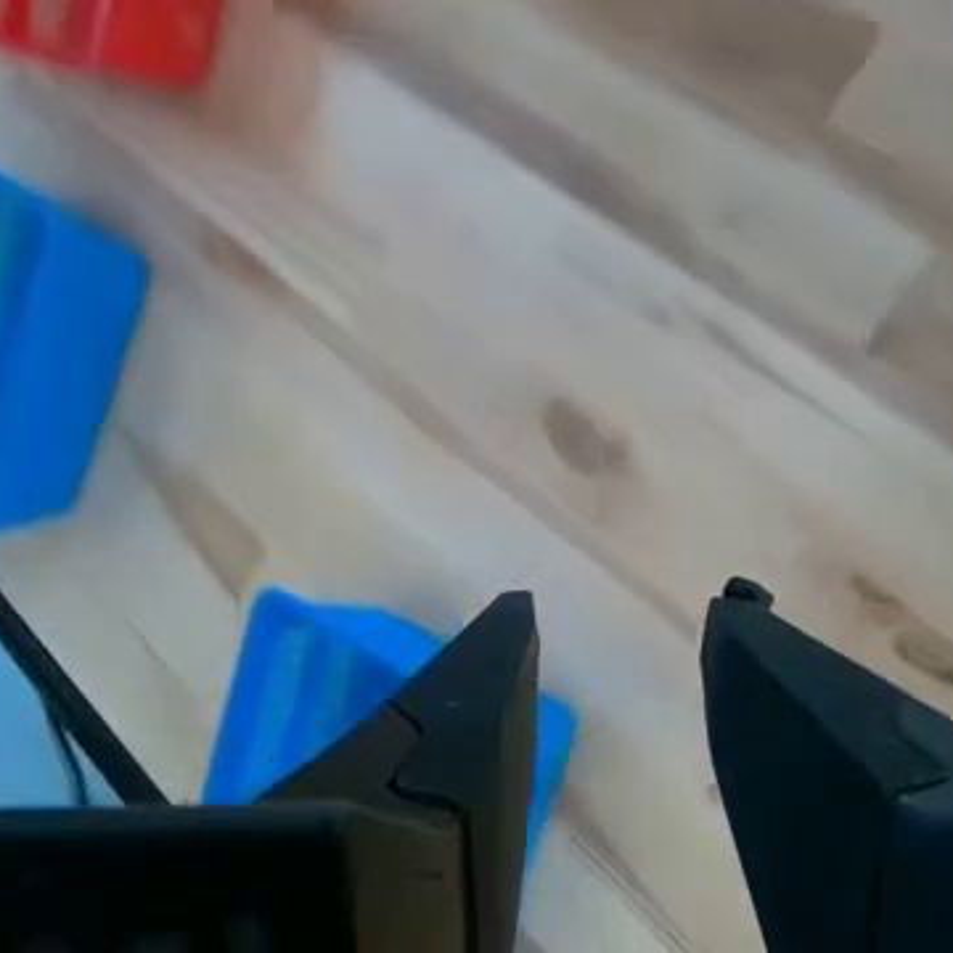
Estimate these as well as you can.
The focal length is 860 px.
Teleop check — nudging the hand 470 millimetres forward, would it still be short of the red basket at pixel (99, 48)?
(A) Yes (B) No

(B)

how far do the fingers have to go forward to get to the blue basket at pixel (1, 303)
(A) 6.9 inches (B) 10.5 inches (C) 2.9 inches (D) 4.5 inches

(B)

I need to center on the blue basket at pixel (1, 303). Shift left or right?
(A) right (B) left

(B)

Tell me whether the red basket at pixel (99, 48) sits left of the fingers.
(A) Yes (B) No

(A)

